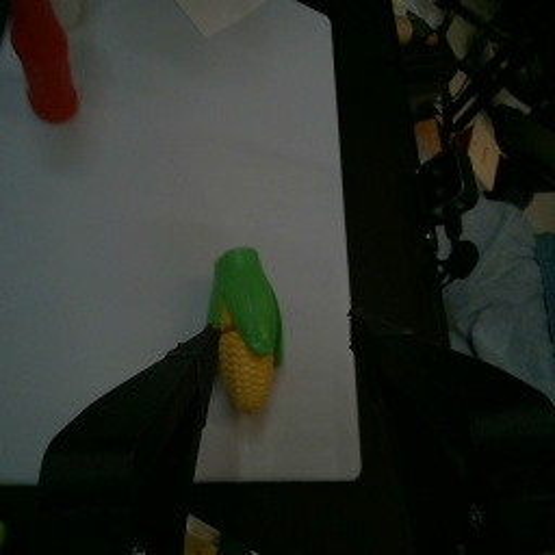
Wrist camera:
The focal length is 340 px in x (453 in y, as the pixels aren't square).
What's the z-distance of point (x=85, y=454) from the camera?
About 2.7 inches
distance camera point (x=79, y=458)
About 2.7 inches
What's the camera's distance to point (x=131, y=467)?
About 2.7 inches
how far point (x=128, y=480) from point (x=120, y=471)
About 0.1 inches
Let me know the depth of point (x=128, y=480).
About 2.7 inches
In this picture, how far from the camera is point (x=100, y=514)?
About 2.7 inches
